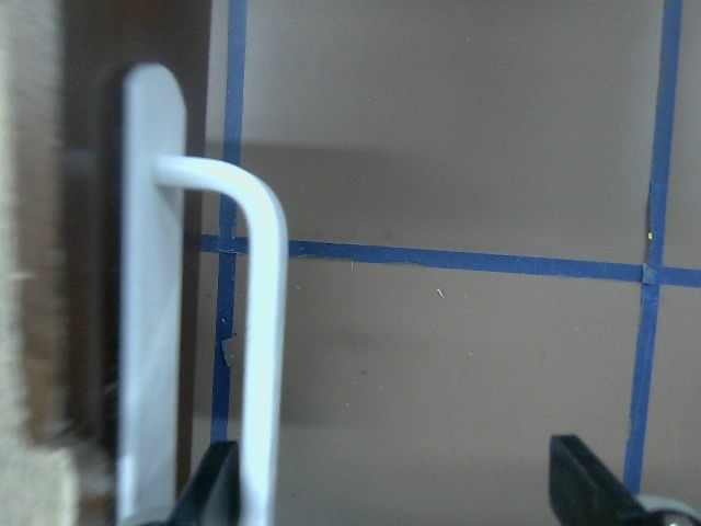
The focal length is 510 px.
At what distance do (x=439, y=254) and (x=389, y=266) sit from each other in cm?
3.0

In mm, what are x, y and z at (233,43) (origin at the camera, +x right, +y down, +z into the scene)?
(-70, -123, 287)

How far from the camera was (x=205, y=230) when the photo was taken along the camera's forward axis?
293 mm

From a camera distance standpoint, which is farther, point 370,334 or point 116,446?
point 370,334

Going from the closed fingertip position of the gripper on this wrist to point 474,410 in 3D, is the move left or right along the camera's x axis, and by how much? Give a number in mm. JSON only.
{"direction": "right", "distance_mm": 57}

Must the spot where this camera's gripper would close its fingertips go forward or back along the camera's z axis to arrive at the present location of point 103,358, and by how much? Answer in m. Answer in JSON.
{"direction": "back", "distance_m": 0.035}

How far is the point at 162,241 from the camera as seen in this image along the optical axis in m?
0.135

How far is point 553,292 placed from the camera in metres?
0.288

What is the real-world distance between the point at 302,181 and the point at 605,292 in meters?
0.183

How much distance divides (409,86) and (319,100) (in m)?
0.051

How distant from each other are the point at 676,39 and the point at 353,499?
0.319 m

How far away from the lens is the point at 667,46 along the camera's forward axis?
0.279 metres

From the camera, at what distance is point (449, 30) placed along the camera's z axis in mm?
283

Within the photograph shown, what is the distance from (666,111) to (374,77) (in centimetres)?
16.4

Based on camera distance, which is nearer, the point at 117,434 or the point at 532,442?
the point at 117,434

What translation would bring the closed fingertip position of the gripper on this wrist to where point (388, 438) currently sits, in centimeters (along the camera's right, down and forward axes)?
(0.7, 4.5, 13.6)

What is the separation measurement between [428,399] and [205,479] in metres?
0.191

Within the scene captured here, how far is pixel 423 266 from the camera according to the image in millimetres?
290

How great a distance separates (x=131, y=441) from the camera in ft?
0.432

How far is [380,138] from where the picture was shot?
28.7cm

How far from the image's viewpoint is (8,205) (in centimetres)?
11.6

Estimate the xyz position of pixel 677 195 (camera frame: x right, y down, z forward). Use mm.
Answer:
(180, -36, 283)

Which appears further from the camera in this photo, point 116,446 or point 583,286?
point 583,286

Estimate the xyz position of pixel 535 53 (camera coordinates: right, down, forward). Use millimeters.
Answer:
(99, -115, 282)

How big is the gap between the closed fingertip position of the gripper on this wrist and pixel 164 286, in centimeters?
8.5
